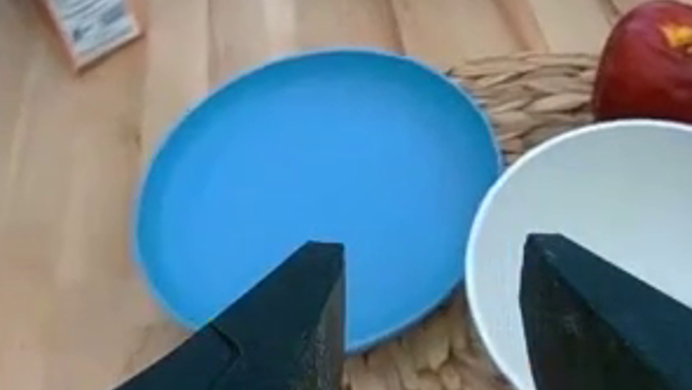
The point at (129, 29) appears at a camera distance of 54.5 cm.
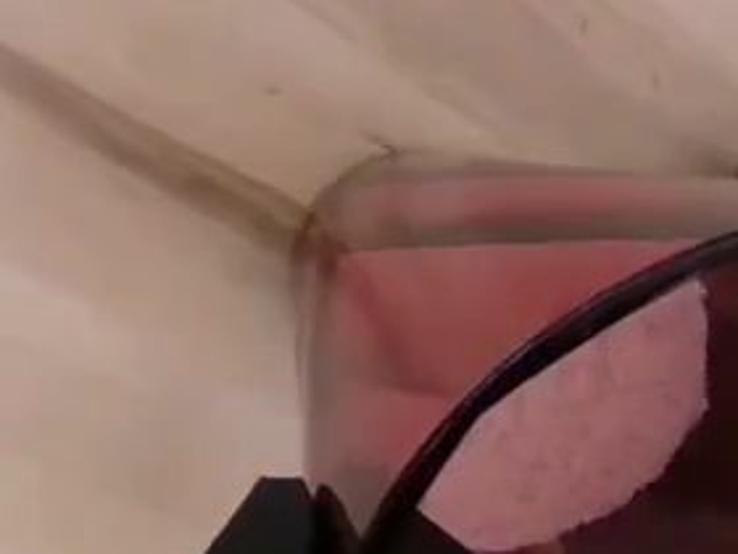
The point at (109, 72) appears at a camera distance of 20.4 cm.
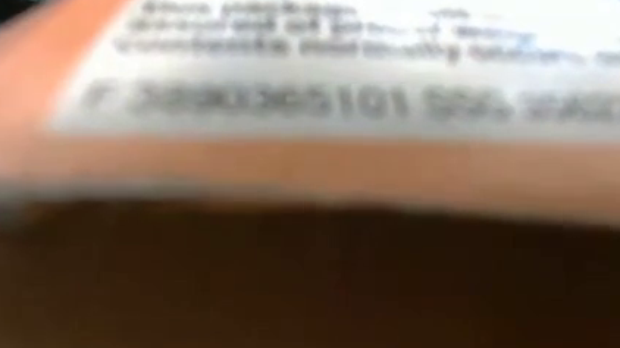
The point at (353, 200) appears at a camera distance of 4.4 cm.
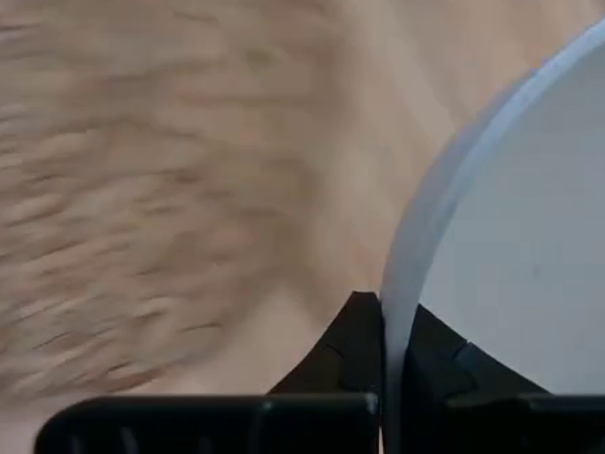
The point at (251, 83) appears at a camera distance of 26.1 cm.
